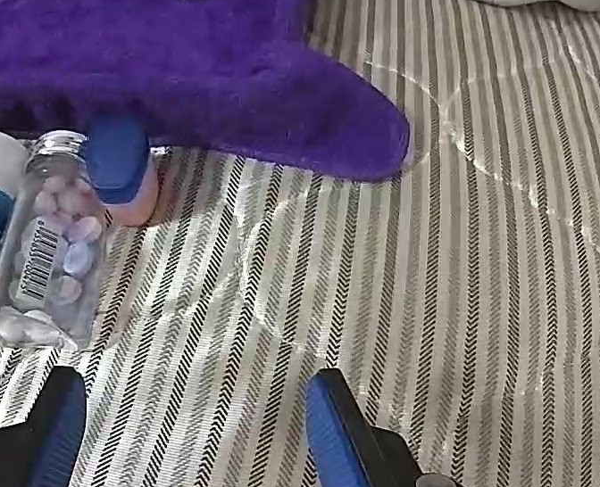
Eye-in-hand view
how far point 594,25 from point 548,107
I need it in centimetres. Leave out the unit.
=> 9.3
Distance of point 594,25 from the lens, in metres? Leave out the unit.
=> 0.277
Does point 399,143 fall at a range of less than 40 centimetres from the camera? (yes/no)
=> yes
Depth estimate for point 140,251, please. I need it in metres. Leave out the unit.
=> 0.201
